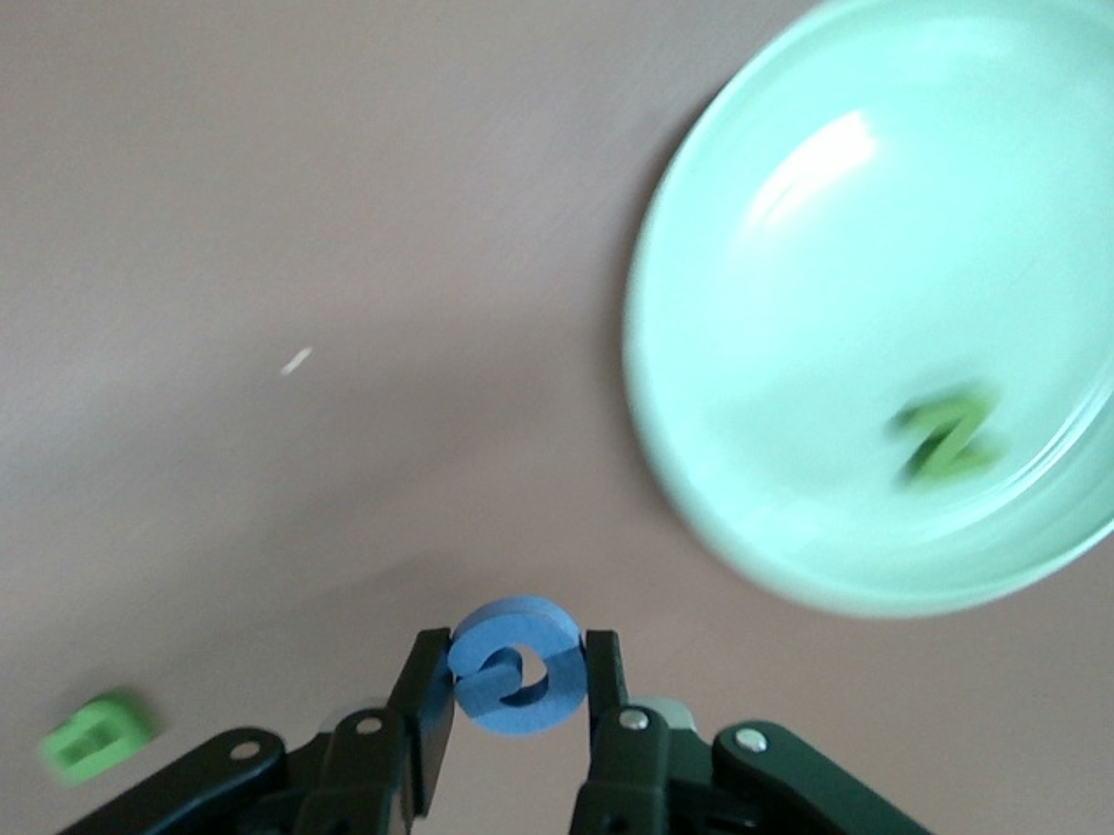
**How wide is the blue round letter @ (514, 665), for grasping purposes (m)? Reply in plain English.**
Around 0.029 meters across.

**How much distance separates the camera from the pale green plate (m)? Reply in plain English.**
I'd say 0.232 meters.

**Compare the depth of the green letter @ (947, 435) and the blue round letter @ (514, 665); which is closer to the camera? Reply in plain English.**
The blue round letter is closer.

